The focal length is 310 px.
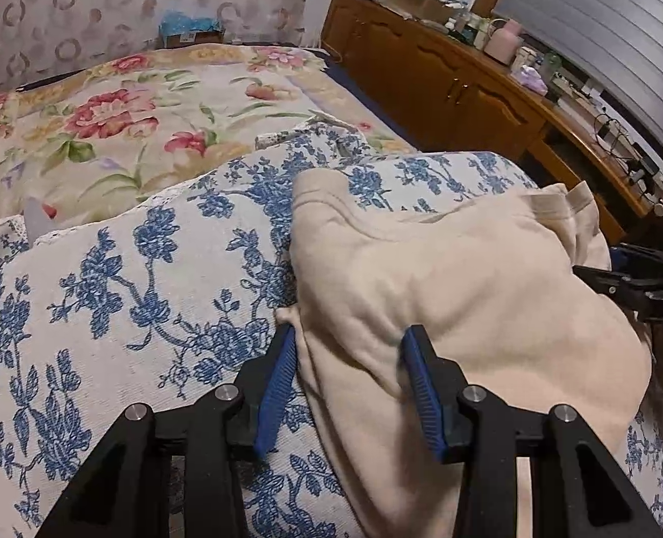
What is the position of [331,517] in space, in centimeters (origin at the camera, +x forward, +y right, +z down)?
(9.4, -0.2, 9.6)

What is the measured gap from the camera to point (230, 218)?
0.519 feet

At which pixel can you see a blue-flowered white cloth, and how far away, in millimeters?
(128,272), 126 millimeters

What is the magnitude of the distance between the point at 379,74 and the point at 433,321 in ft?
5.501

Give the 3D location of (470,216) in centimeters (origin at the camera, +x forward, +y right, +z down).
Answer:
(16.8, 8.0, -3.0)

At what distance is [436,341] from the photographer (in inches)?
4.83

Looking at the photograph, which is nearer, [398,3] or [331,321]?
[331,321]

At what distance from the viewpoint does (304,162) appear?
48.7cm

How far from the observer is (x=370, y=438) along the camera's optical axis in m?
0.103

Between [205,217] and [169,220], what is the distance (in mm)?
20

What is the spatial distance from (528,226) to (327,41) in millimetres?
2074

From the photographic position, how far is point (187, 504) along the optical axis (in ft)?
0.147

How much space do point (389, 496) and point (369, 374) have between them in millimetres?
49

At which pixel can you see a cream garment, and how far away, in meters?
(460, 282), 0.129 meters

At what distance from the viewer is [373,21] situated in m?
1.296

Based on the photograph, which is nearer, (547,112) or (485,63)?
(547,112)

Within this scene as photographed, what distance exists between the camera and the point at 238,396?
8.0 centimetres

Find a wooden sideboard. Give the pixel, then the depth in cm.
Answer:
[435,68], 113.5 cm

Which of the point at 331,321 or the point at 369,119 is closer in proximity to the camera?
the point at 331,321

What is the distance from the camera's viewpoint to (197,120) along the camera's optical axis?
0.629 metres
